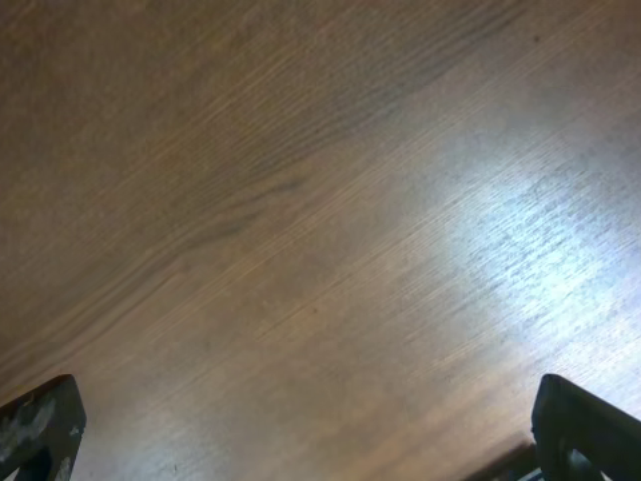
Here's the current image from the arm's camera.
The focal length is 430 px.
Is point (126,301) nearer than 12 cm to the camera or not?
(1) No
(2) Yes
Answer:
(1) No
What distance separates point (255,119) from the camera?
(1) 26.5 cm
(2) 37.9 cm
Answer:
(1) 26.5 cm
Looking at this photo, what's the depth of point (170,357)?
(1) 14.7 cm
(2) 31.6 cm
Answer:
(2) 31.6 cm
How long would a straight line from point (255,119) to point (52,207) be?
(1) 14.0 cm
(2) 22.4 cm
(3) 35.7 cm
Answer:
(1) 14.0 cm
